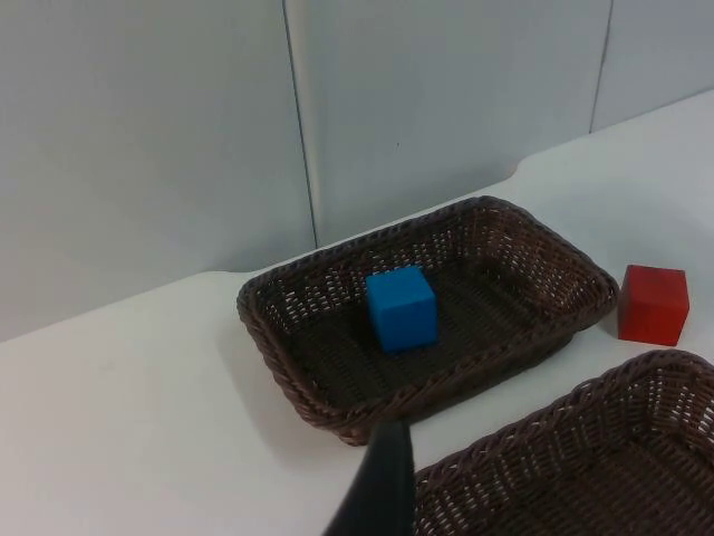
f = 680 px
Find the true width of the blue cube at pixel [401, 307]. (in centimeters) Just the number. 5.8
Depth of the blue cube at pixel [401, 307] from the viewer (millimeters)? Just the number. 569
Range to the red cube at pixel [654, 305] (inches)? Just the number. 23.1
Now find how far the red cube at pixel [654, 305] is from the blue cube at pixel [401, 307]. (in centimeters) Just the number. 21.7
